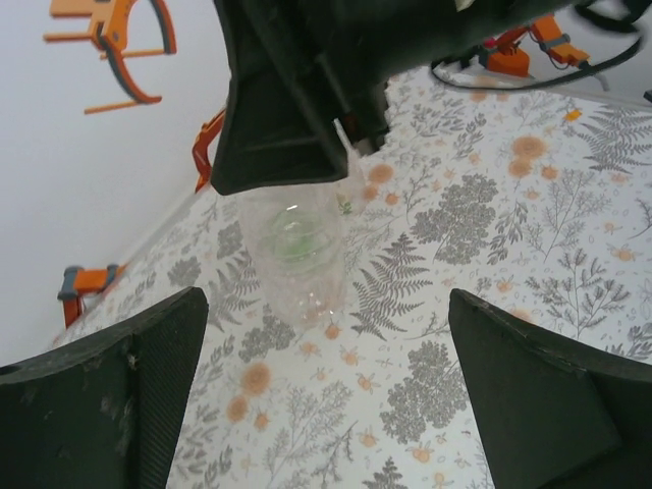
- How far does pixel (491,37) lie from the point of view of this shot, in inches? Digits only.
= 5.9
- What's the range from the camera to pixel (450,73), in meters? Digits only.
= 0.717
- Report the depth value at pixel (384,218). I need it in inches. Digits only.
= 23.3
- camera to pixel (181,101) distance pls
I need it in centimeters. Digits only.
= 67.8
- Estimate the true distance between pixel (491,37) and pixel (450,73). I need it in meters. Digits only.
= 0.635
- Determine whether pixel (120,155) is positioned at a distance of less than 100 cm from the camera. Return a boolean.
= True
